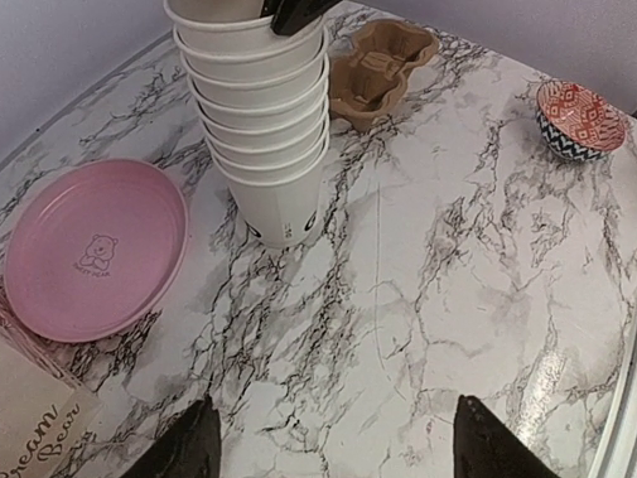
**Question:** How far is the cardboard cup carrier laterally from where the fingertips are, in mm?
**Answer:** right by 55 millimeters

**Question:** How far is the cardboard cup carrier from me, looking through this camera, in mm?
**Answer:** roughly 475 millimeters

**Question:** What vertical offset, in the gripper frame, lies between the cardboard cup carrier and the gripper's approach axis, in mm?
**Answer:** up by 23 millimeters

